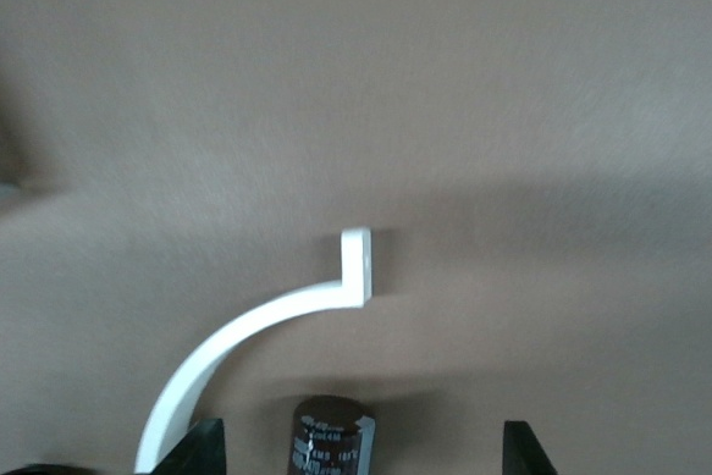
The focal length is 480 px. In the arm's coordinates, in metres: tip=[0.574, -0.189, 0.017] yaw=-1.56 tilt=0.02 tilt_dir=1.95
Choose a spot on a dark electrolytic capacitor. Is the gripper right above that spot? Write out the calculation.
Dark electrolytic capacitor: at (327, 470)
Going straight down, the gripper lands at: (363, 446)
Gap right in the picture ≈ -0.012 m
Gap up in the picture ≈ -0.007 m
Picture right, in the arm's axes = (cos(yaw), sin(yaw)) = (cos(-1.56), sin(-1.56)) = (0.011, -1.000)
Picture up, in the arm's axes = (-sin(yaw), cos(yaw)) = (1.000, 0.011)
Move = gap right × picture right + gap up × picture up = -0.012 × (0.011, -1.000) + (-0.007) × (1.000, 0.011) = (-0.007, 0.012) m
New position = tip + move = (0.574, -0.189) + (-0.007, 0.012) = (0.567, -0.177) m
Distance to move = √((-0.007)² + 0.012²) = 0.014 m
Lined up (within 0.02 m)? 0.014 < 0.02, so yes
